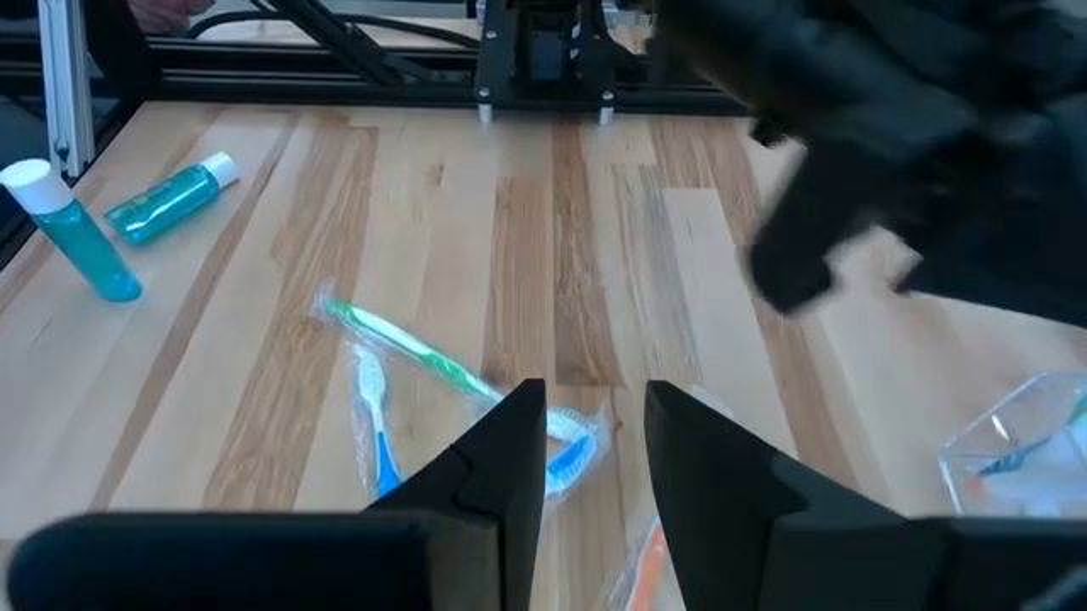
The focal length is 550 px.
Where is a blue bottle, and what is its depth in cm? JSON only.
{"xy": [36, 185], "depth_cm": 28.5}
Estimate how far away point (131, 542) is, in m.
0.04
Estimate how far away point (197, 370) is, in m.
0.32
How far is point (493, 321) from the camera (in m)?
0.35
